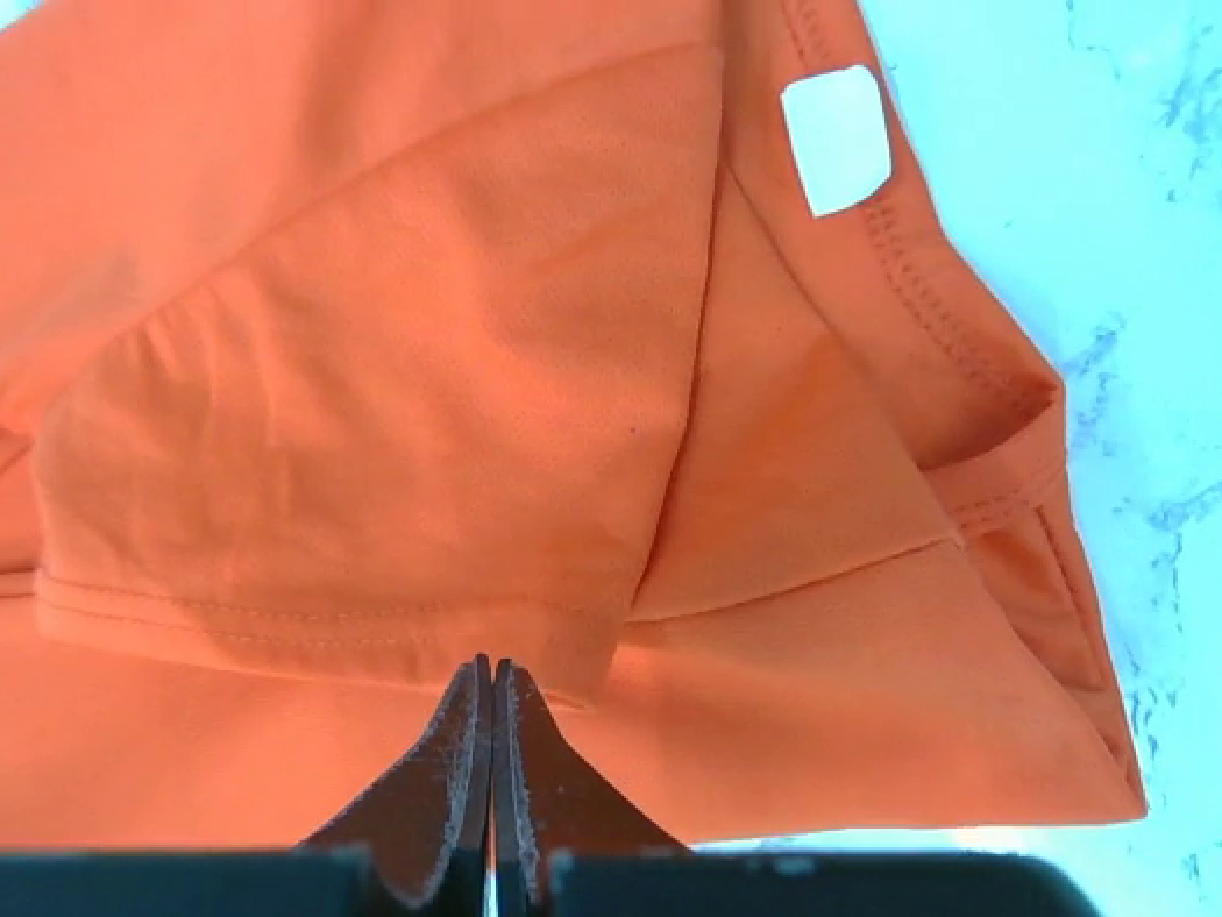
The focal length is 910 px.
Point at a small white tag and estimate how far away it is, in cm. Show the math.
Location: (832, 110)
Edge pixels: (825, 72), (856, 204)
Apparent size = √((856 - 825)² + (204 - 72)²) = 136 px
Real size ≈ 2.6 cm
Distance from the camera = focal length · real size / apparent size = 910 · 2.6 / 136 = 17.4 cm
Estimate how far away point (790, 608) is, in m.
0.161
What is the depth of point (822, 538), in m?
0.158
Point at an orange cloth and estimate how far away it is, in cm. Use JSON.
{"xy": [247, 361], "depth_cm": 20.5}
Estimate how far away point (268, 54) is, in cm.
19.9
